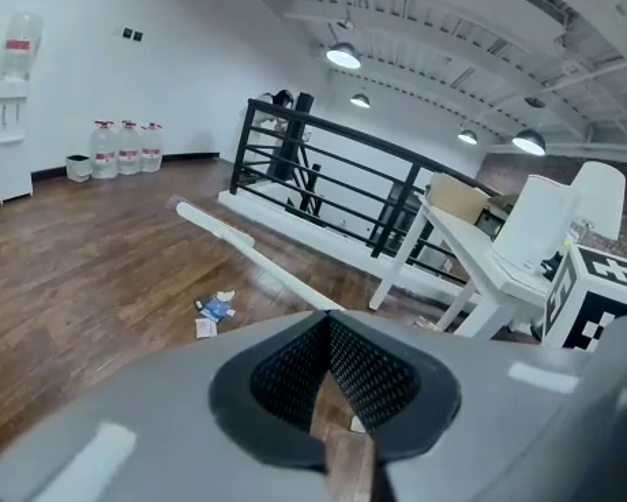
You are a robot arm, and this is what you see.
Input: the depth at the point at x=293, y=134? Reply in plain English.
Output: Along the camera's viewing axis, the point at x=293, y=134 is 235.2 cm out.
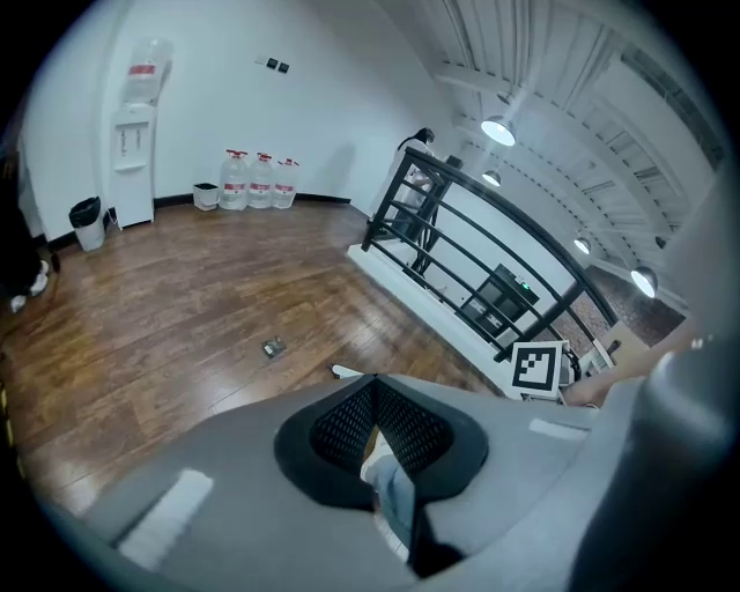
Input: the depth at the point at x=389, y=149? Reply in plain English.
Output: Along the camera's viewing axis, the point at x=389, y=149 is 257.4 cm out.
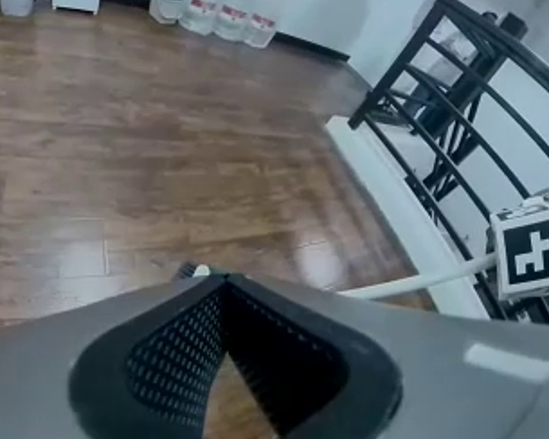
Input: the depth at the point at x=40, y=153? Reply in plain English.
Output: Along the camera's viewing axis, the point at x=40, y=153 is 65.1 cm out.
